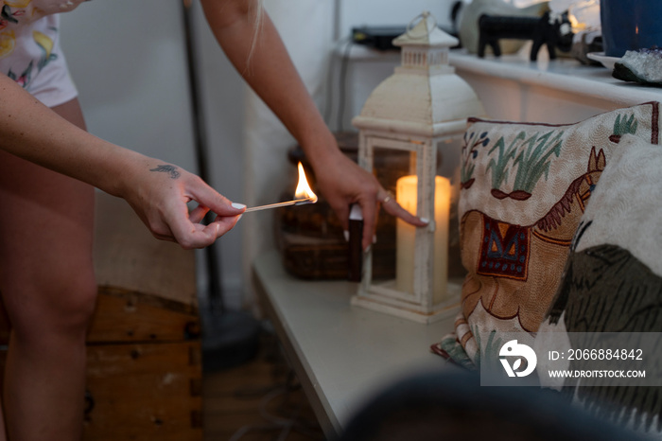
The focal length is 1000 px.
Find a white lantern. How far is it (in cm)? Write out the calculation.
Location: (420, 188)
Endpoints: (411, 319), (426, 12)
Size in the image = sqrt((426 - 411)^2 + (319 - 12)^2) = 307 px
True size ≈ 38.5 cm
Depth = focal length * true size / size in the image = 1000 * 38.5 / 307 = 125.4 cm
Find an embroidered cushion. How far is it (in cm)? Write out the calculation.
Location: (527, 216)
Endpoints: (453, 358), (602, 114)
Size in the image = sqrt((602 - 453)^2 + (358 - 114)^2) = 286 px
True size ≈ 30.2 cm
Depth = focal length * true size / size in the image = 1000 * 30.2 / 286 = 105.6 cm
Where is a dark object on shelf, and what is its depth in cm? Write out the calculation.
Location: (526, 31)
Endpoints: (480, 32), (572, 34)
Size in the image = sqrt((572 - 480)^2 + (34 - 32)^2) = 92 px
True size ≈ 12.9 cm
Depth = focal length * true size / size in the image = 1000 * 12.9 / 92 = 140.2 cm
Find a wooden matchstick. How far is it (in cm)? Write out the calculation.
Location: (282, 204)
Endpoints: (244, 211), (315, 199)
Size in the image = sqrt((315 - 244)^2 + (211 - 199)^2) = 72 px
True size ≈ 7.2 cm
Depth = focal length * true size / size in the image = 1000 * 7.2 / 72 = 100.0 cm
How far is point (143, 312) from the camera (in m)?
1.359
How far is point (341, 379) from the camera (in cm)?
113.3
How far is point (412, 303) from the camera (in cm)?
129.0
